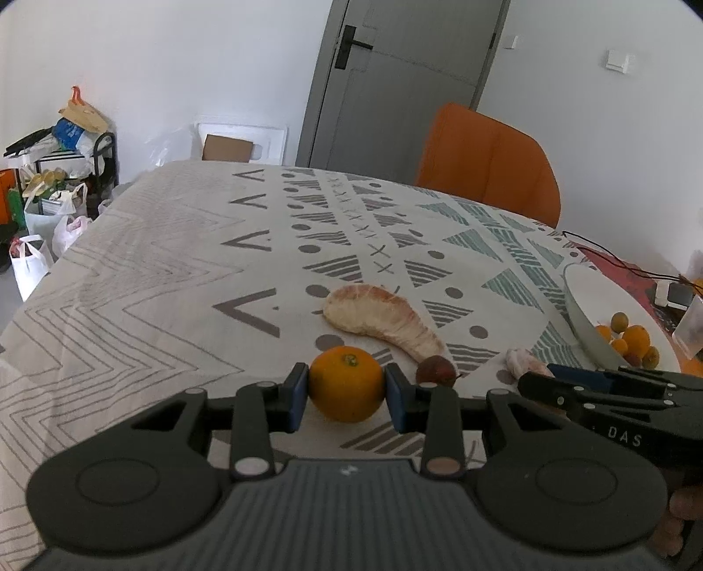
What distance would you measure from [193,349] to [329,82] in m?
1.562

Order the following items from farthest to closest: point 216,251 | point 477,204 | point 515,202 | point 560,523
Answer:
point 515,202 → point 477,204 → point 216,251 → point 560,523

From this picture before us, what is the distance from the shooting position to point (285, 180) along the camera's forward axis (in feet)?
1.303

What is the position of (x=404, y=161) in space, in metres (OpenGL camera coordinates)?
(0.300, 0.714, -1.660)

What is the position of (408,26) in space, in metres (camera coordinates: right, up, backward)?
(0.289, 1.302, -1.181)

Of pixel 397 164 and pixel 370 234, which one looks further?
pixel 397 164

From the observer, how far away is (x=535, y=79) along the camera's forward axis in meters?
1.059

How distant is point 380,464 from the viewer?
0.198 feet

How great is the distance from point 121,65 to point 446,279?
179.8 cm

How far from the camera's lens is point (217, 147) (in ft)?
4.563

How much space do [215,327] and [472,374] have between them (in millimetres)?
176

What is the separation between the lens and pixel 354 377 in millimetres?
137

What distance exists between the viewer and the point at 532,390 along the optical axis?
188 mm

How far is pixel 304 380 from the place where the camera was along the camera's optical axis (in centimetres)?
13.2

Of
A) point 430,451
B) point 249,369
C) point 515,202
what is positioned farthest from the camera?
point 515,202

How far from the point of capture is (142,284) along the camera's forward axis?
0.655 feet

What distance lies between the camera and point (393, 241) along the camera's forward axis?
31.3 cm

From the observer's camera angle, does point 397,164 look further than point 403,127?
Yes

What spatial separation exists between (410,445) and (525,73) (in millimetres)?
1666

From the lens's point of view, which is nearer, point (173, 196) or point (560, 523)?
point (560, 523)

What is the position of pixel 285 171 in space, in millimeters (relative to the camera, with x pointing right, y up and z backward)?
(-88, 169, -425)

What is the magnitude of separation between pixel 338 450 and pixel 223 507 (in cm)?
11.6

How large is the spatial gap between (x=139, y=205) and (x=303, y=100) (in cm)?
138.2
